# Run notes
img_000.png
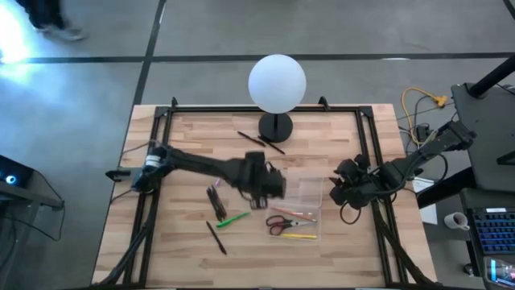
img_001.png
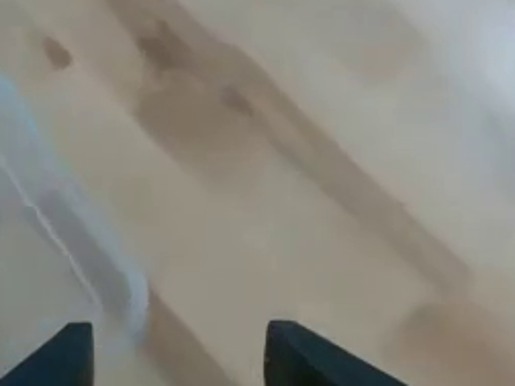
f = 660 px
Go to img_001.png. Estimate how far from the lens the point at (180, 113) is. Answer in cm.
28.6 centimetres.
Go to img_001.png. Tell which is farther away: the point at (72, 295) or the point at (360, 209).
The point at (360, 209).
